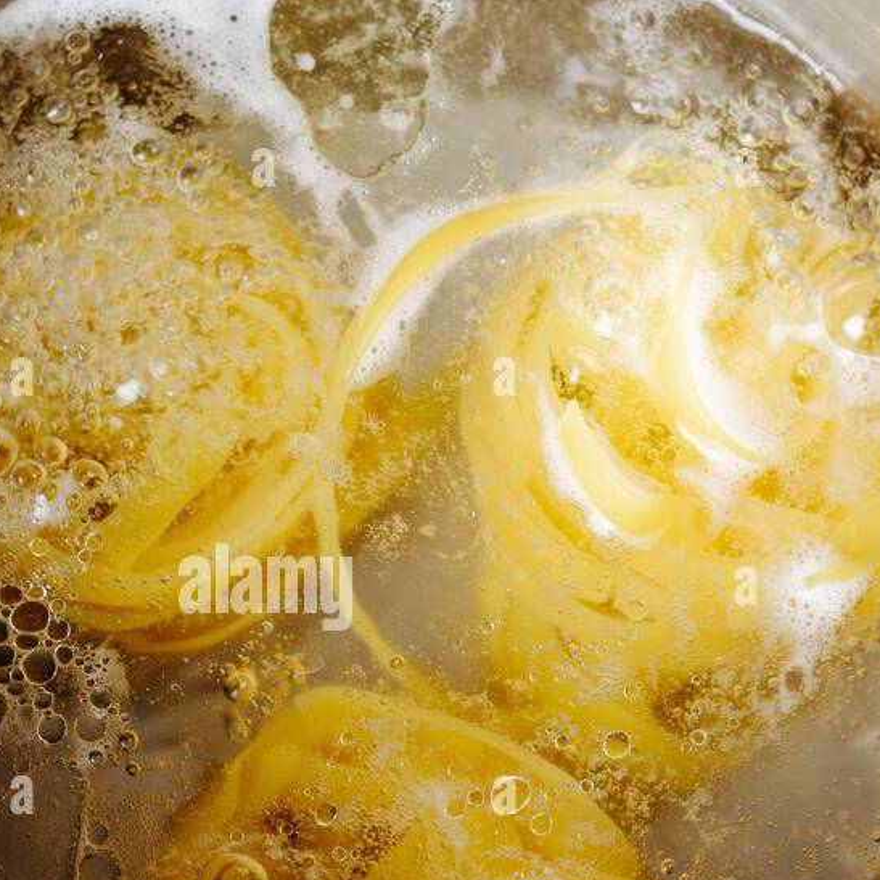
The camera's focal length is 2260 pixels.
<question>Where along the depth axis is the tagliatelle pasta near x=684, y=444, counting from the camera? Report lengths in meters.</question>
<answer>The tagliatelle pasta near x=684, y=444 sits about 0.268 meters away.</answer>
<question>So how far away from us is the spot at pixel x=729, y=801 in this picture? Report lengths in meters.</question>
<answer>About 0.260 meters.</answer>
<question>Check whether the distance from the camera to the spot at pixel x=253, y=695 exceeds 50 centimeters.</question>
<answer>No</answer>
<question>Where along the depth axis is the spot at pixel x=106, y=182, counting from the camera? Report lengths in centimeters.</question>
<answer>The depth is 26.9 centimeters.</answer>
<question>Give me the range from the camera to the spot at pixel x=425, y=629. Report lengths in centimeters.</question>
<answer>About 26.4 centimeters from the camera.</answer>
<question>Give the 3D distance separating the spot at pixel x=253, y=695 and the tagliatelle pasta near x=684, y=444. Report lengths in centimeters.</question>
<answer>Roughly 6.0 centimeters.</answer>
